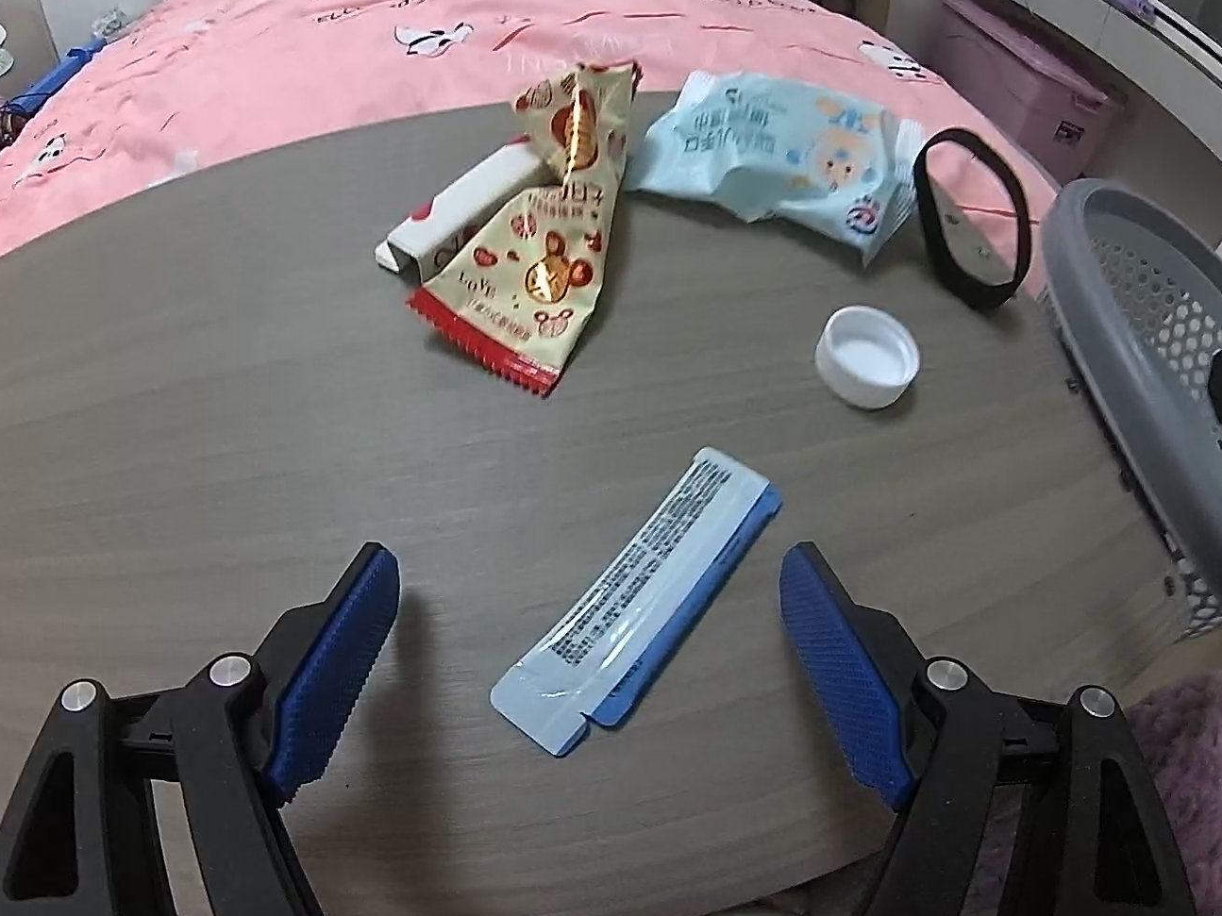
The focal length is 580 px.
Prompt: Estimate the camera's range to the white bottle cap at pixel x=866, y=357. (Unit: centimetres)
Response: 15.7 cm.

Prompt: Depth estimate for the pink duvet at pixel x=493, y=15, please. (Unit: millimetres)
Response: 493 mm.

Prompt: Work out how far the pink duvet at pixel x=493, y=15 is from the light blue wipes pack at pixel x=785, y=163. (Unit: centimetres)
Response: 48.1 cm.

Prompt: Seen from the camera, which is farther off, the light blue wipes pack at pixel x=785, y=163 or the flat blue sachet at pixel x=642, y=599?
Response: The light blue wipes pack.

